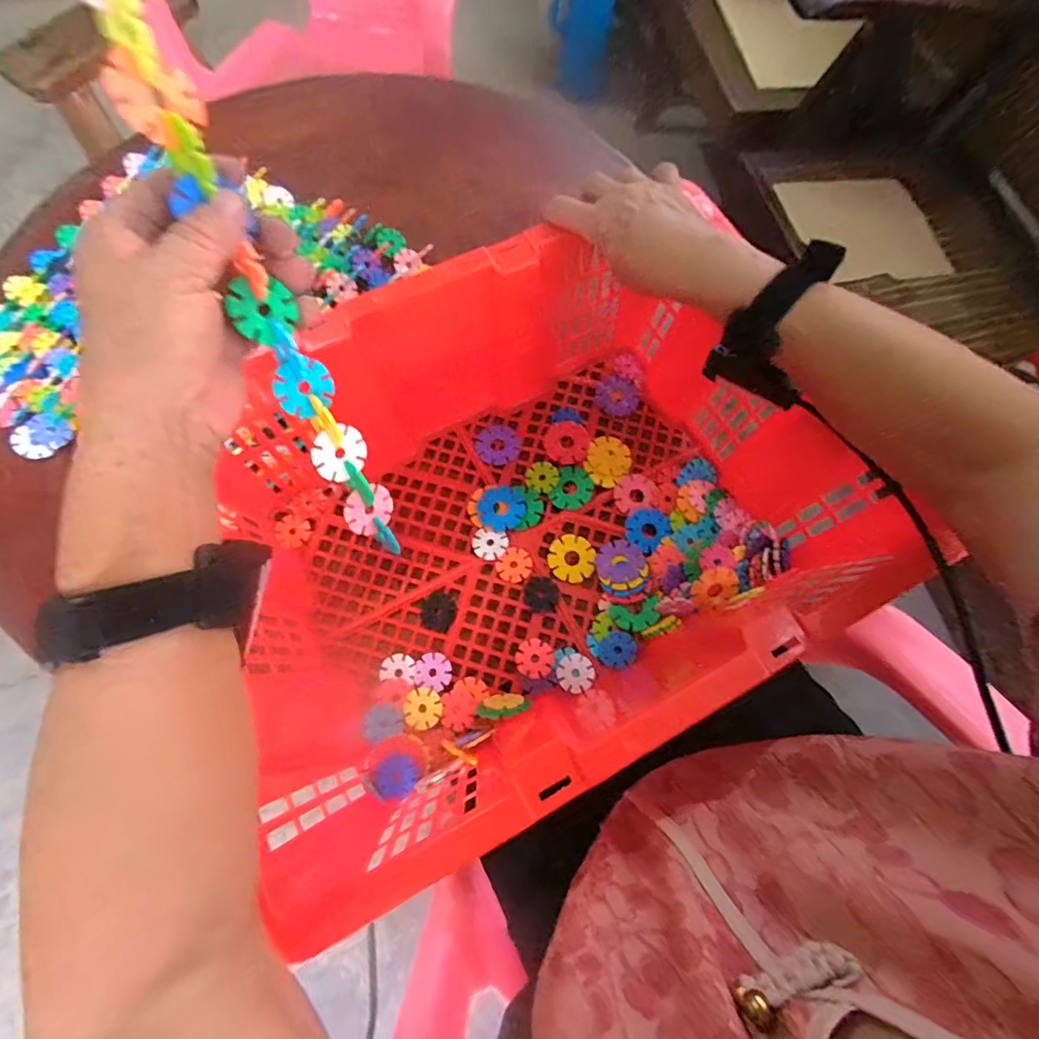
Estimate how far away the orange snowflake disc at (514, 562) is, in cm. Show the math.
Edges: (528, 552), (502, 580)
True size ≈ 3.4 cm
Size in pixels = √((528 - 502)² + (580 - 552)²) = 38 px
Focal length ≈ 520 px
Distance = focal length × true size / size in pixels = 520 × 3.4 / 38 = 46.5 cm
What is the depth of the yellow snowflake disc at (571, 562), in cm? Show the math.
Edges: (570, 533), (570, 584)
True size ≈ 4.6 cm
Size in pixels = 584 - 533 = 51 px
Distance = focal length × true size / size in pixels = 520 × 4.6 / 51 = 46.9 cm
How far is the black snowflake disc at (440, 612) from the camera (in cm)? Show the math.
Edges: (440, 590), (440, 633)
True size ≈ 3.8 cm
Size in pixels = 633 - 590 = 43 px
Distance = focal length × true size / size in pixels = 520 × 3.8 / 43 = 46.0 cm
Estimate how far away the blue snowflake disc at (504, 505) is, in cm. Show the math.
Edges: (475, 509), (527, 509)
True size ≈ 4.9 cm
Size in pixels = 527 - 475 = 52 px
Distance = focal length × true size / size in pixels = 520 × 4.9 / 52 = 49.0 cm
